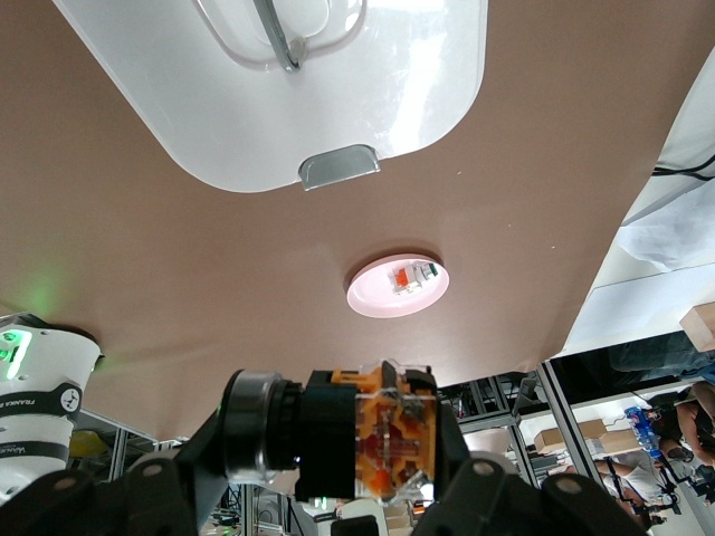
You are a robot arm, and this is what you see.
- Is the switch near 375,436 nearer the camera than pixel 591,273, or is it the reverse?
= switch near 375,436
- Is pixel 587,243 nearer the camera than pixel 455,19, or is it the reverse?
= pixel 455,19
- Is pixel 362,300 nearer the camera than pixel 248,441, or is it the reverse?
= pixel 248,441
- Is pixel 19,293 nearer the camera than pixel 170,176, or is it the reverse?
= pixel 170,176
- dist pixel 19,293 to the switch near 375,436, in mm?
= 711
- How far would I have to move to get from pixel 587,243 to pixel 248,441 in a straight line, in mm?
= 786
